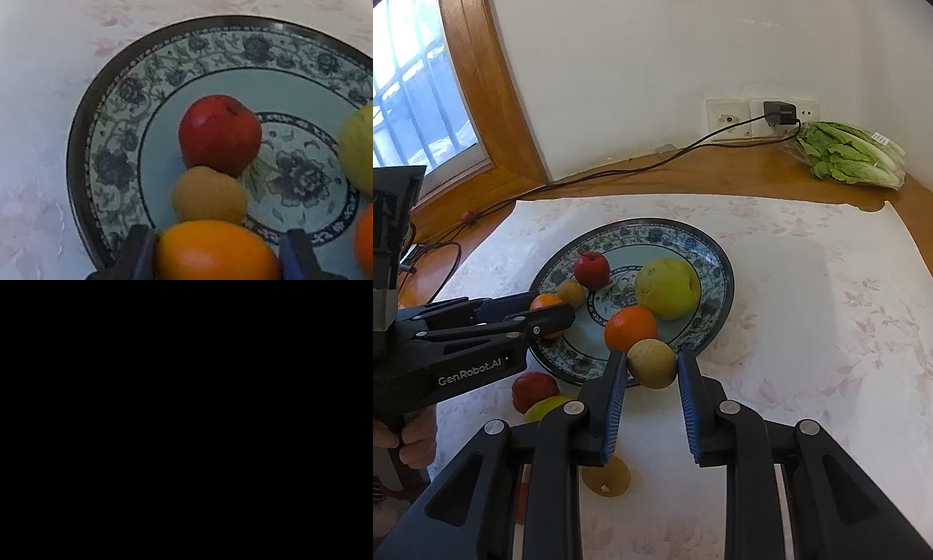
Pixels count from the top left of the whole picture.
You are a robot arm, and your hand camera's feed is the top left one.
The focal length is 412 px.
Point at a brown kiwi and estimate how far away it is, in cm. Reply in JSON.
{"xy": [208, 195], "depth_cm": 13.3}
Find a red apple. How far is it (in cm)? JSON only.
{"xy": [219, 135], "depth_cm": 14.6}
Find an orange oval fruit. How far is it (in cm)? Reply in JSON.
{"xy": [216, 274], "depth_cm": 10.6}
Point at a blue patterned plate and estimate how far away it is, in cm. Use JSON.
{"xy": [124, 105], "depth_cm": 16.9}
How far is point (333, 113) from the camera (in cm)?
20.0
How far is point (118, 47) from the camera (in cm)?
20.9
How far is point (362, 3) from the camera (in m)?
0.29
